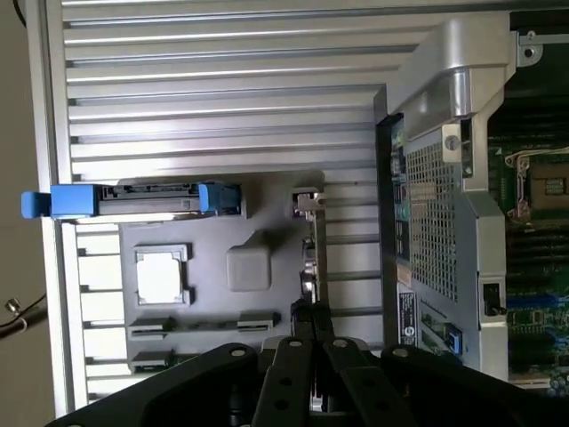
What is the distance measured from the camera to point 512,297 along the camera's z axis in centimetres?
35.8

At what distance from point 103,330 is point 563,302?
0.48 meters

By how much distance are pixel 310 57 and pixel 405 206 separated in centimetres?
18.5

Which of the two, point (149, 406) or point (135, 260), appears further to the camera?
point (135, 260)

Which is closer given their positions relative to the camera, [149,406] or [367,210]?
[149,406]

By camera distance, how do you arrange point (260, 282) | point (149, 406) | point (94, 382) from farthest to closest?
point (94, 382) > point (260, 282) > point (149, 406)

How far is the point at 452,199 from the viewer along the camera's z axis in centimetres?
23.1

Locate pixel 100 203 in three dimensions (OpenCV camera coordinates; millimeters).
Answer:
(-113, -9, 216)

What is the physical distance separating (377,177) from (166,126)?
0.23 m

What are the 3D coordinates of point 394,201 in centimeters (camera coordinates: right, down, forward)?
(11.1, -1.6, 35.3)

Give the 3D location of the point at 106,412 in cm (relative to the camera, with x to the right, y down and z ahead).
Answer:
(-3.7, 4.1, 7.3)

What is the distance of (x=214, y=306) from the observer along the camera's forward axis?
1.201 ft

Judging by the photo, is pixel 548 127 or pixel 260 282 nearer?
pixel 260 282

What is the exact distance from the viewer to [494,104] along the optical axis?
21.8 centimetres

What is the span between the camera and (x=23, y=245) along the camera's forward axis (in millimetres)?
1216

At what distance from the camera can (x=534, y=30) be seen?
202mm

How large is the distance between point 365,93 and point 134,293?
1.041ft

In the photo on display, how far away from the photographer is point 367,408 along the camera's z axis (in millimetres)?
73

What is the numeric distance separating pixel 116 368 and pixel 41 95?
302mm

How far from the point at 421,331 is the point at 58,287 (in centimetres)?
38.4

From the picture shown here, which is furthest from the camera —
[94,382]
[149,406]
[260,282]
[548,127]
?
[94,382]

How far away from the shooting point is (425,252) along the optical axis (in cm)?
28.4

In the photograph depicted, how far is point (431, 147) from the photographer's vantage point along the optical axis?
0.852 feet
